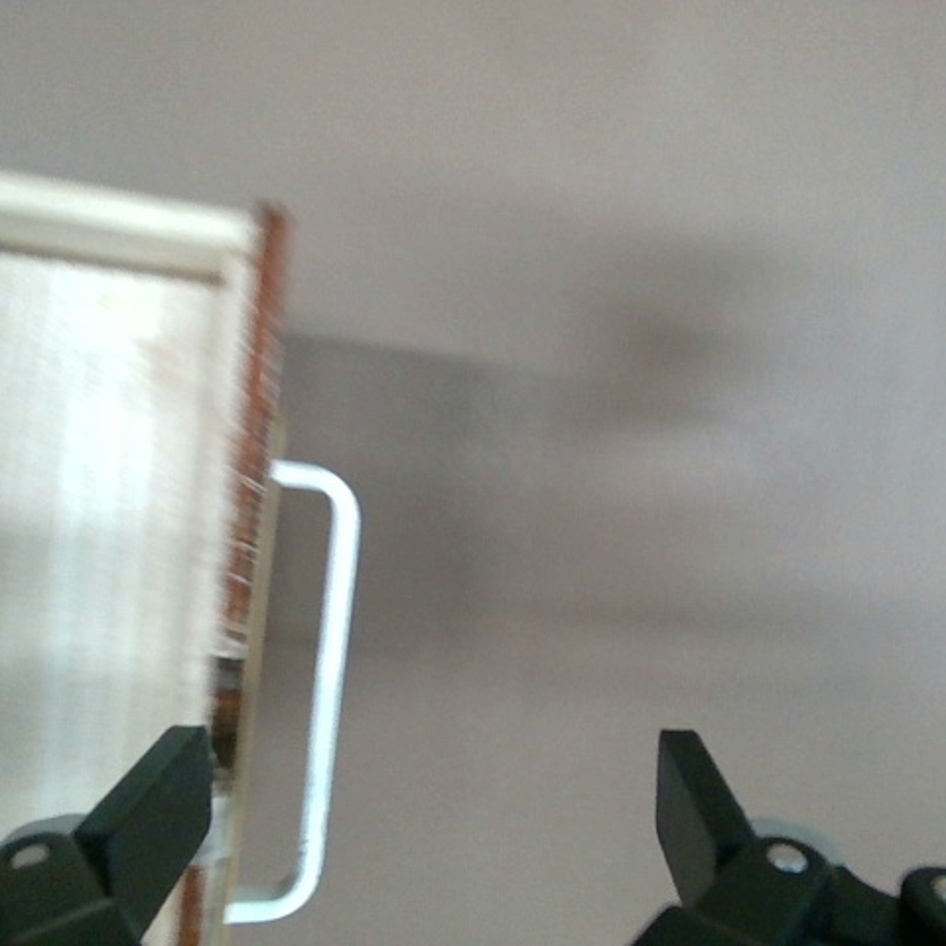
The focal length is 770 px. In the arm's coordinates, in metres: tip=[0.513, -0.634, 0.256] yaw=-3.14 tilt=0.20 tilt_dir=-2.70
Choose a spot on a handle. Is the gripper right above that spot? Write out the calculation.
Handle: at (259, 905)
Going straight down, the gripper lands at: (378, 594)
Error right in the picture ≈ -0.050 m
Error up in the picture ≈ -0.088 m
Picture right, in the arm's axes = (cos(yaw), sin(yaw)) = (cos(-3.14), sin(-3.14)) = (-1.000, -0.002)
Picture up, in the arm's axes = (-sin(yaw), cos(yaw)) = (0.002, -1.000)
Move = error right × picture right + error up × picture up = -0.050 × (-1.000, -0.002) + (-0.088) × (0.002, -1.000) = (0.050, 0.088) m
New position = tip + move = (0.513, -0.634) + (0.050, 0.088) = (0.563, -0.546) m
Length of the move = √(0.050² + 0.088²) = 0.101 m
Lined up (within 0.02 m)? 0.101 ≥ 0.02, so no
